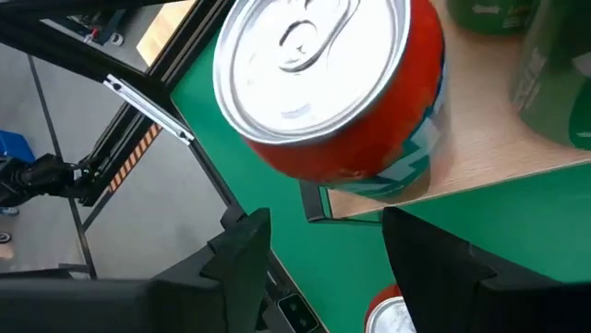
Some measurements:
How far is the spot at 519,37 from me, looking through this camera, in mm? Return JSON.
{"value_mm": 159}
What's the camera's distance to the spot at 15,83, in mm? Return JSON.
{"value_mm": 3248}
Is it the spot at 372,65 or the spot at 357,240 that's closer to the camera? Return JSON.
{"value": "spot at 372,65"}
Is the spot at 84,35 or the spot at 233,179 the nearer one? Return JSON.
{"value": "spot at 233,179"}
Depth to the spot at 45,257, please. Use mm. Return JSON.
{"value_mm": 2341}
